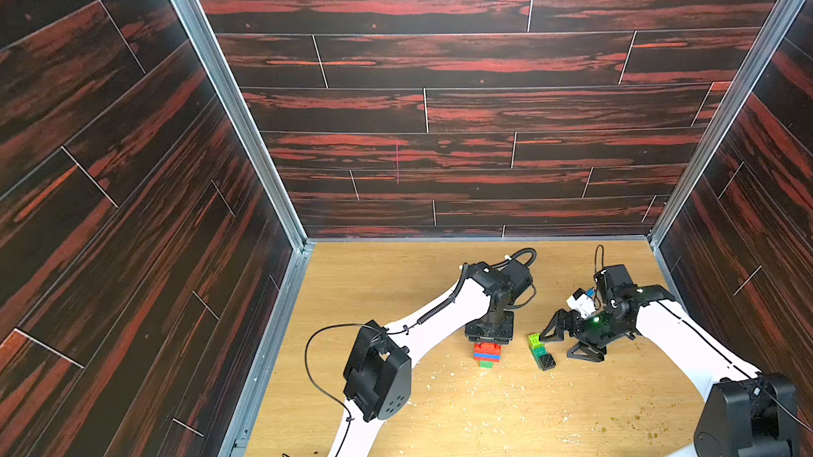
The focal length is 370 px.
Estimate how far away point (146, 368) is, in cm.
66.2
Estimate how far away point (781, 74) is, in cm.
77.3
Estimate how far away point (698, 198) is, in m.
1.053
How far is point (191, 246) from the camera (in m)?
0.758
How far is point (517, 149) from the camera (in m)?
0.990
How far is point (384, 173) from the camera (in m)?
1.045
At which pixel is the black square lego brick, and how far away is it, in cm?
(547, 361), 91.3 cm
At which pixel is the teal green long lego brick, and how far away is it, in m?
(537, 352), 0.951 m
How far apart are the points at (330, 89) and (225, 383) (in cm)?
73.6
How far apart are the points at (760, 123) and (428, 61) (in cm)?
74.8
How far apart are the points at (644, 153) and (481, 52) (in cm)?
52.0
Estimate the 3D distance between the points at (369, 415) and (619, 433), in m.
0.603
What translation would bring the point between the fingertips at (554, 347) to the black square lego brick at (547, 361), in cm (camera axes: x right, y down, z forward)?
0.1, 4.9, 7.3
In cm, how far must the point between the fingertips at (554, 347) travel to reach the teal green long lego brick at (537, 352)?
11.7
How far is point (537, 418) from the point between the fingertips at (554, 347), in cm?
17.5
